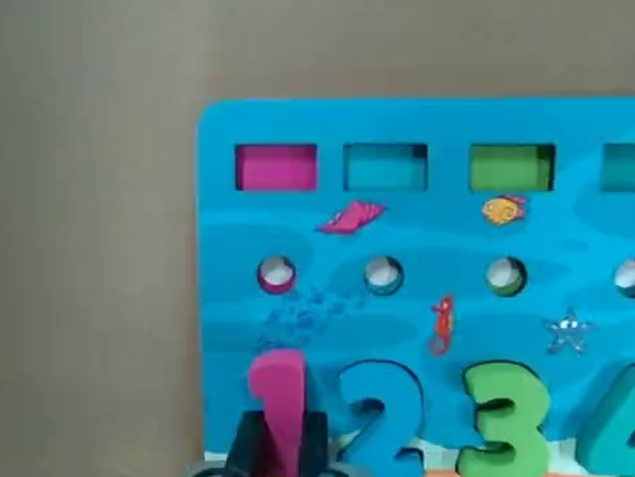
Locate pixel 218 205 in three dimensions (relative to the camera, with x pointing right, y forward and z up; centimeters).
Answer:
(-3.0, 16.1, 1.0)

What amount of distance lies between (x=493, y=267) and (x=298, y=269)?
0.198 feet

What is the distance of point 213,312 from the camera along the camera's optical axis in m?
0.16

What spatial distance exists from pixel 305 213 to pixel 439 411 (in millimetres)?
75

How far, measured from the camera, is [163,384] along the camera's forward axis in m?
0.17

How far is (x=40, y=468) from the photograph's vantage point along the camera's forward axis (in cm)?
17.1

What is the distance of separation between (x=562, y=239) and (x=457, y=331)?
0.04 m

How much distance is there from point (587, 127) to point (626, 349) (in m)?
0.07

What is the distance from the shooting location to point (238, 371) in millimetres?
163

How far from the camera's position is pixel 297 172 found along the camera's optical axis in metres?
0.16

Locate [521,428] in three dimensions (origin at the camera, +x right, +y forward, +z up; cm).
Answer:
(6.2, 15.4, -5.8)

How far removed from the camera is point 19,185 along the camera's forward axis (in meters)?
0.17

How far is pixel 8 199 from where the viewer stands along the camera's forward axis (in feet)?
0.55

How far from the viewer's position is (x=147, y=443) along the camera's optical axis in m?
0.17
